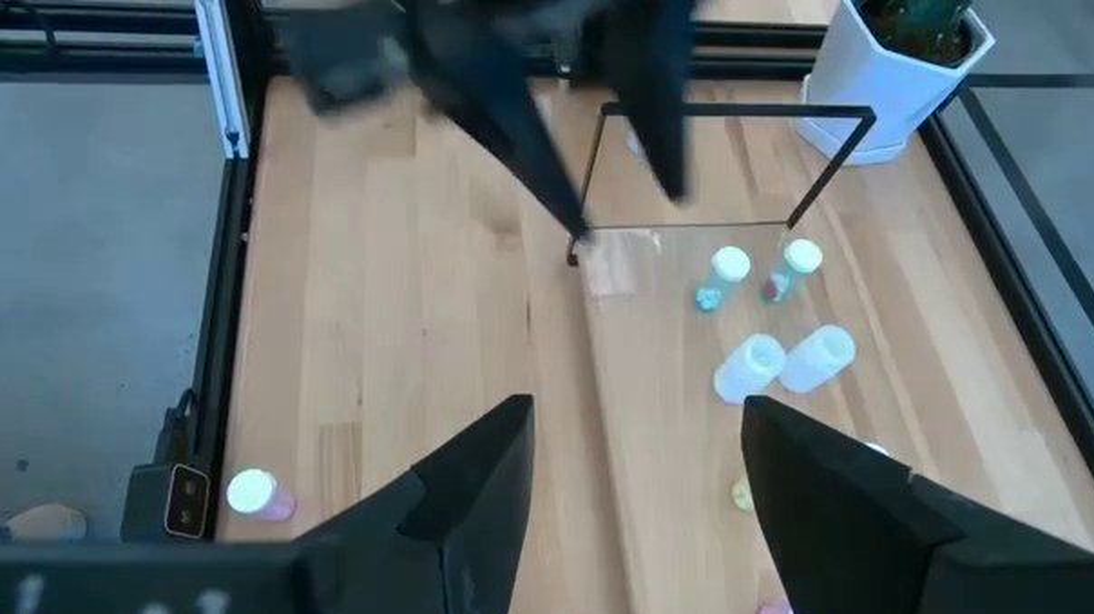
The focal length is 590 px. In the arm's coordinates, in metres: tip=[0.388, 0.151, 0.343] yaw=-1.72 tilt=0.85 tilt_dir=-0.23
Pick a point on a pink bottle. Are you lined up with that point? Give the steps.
Pink bottle: at (259, 498)
Spot straight below the gripper: (544, 580)
Offset right in the picture ≈ -0.182 m
Offset up in the picture ≈ 0.037 m
Picture right, in the arm's axes = (cos(yaw), sin(yaw)) = (cos(-1.72), sin(-1.72)) = (-0.149, -0.989)
Picture up, in the arm's axes = (-sin(yaw), cos(yaw)) = (0.989, -0.149)
Move = offset right × picture right + offset up × picture up = -0.182 × (-0.149, -0.989) + 0.037 × (0.989, -0.149) = (0.064, 0.174) m
Target = tip + move = (0.388, 0.151) + (0.064, 0.174) = (0.452, 0.325) m
Distance to move = √(0.064² + 0.174²) = 0.185 m
Lined up (within 0.02 m)? 0.185 ≥ 0.02, so no
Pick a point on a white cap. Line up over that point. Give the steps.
White cap: at (730, 259)
Spot straight below the gripper: (544, 580)
Offset right in the picture ≈ 0.126 m
Offset up in the picture ≈ 0.212 m
Picture right, in the arm's axes = (cos(yaw), sin(yaw)) = (cos(-1.72), sin(-1.72)) = (-0.149, -0.989)
Picture up, in the arm's axes = (-sin(yaw), cos(yaw)) = (0.989, -0.149)
Move = offset right × picture right + offset up × picture up = 0.126 × (-0.149, -0.989) + 0.212 × (0.989, -0.149) = (0.191, -0.156) m
Target = tip + move = (0.388, 0.151) + (0.191, -0.156) = (0.579, -0.005) m
Distance to move = √(0.191² + (-0.156)²) = 0.247 m
Lined up before the move (within 0.02 m)? 0.247 ≥ 0.02, so no
